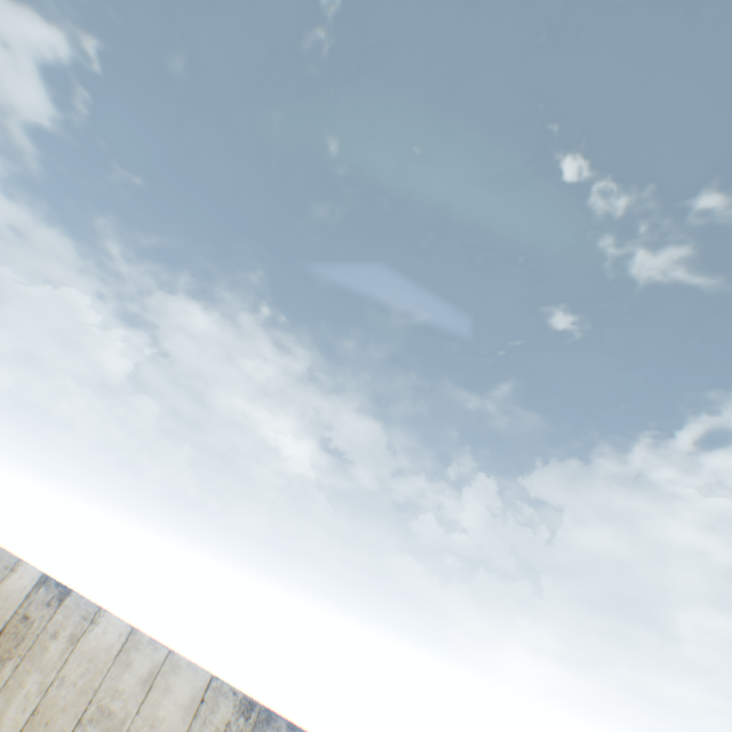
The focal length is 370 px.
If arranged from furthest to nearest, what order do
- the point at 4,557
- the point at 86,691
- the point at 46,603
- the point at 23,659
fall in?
the point at 4,557
the point at 46,603
the point at 23,659
the point at 86,691

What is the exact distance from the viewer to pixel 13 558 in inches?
407

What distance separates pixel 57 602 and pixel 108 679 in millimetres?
2776

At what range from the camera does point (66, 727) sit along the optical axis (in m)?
7.32

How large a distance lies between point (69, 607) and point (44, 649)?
817mm

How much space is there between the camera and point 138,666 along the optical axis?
770cm

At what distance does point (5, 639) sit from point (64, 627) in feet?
5.49

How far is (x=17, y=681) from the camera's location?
8.16 metres

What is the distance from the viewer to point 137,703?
7266mm

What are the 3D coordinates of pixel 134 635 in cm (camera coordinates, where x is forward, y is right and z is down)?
(812, -514, 598)

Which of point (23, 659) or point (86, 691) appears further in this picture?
point (23, 659)

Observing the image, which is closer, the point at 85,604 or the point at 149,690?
the point at 149,690

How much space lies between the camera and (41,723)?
7.50 m

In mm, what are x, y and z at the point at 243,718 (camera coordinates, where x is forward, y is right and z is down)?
(6676, -2243, 6436)

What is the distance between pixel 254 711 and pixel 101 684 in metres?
3.66

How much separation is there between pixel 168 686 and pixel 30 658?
3.94 m

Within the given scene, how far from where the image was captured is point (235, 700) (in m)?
6.88

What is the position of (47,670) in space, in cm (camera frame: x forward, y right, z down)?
(813, -708, 677)

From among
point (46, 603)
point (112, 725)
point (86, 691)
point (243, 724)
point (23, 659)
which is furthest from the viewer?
point (46, 603)

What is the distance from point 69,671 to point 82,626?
2.75 ft

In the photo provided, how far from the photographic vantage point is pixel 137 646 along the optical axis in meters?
7.95

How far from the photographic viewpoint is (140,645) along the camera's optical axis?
26.1ft

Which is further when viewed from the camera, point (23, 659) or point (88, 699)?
point (23, 659)
